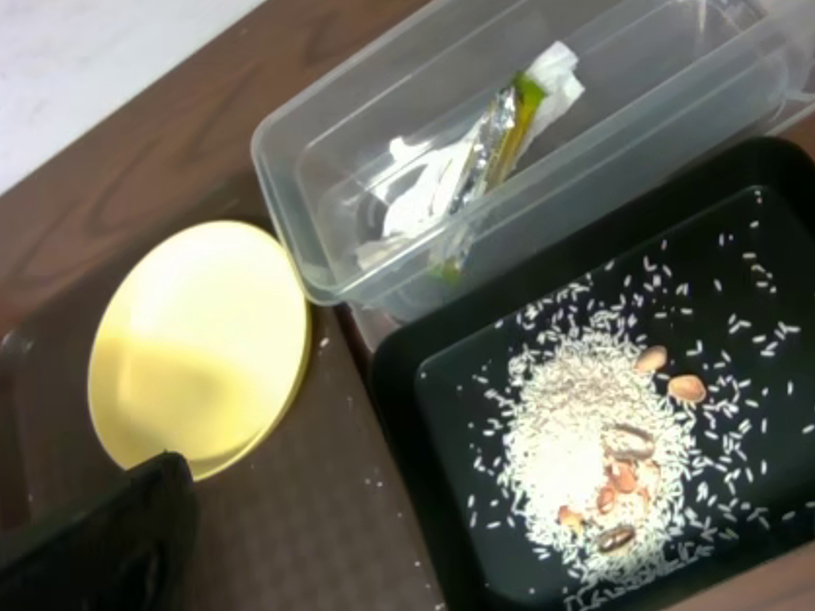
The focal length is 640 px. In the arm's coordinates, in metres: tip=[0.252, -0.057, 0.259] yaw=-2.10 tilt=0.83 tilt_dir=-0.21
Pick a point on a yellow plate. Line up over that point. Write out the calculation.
Yellow plate: at (203, 330)
Where the gripper would land: (665, 512)
Offset right in the image ≈ -0.316 m
Offset up in the image ≈ 0.124 m
Image right, in the arm's axes = (cos(yaw), sin(yaw)) = (cos(-2.10), sin(-2.10)) = (-0.505, -0.863)
Image up, in the arm's axes = (-sin(yaw), cos(yaw)) = (0.863, -0.505)
Move = offset right × image right + offset up × image up = -0.316 × (-0.505, -0.863) + 0.124 × (0.863, -0.505) = (0.267, 0.210) m
New position = tip + move = (0.252, -0.057) + (0.267, 0.210) = (0.519, 0.153) m
Distance to move = √(0.267² + 0.210²) = 0.340 m
Lined up before moving (within 0.02 m)? 0.340 ≥ 0.02, so no
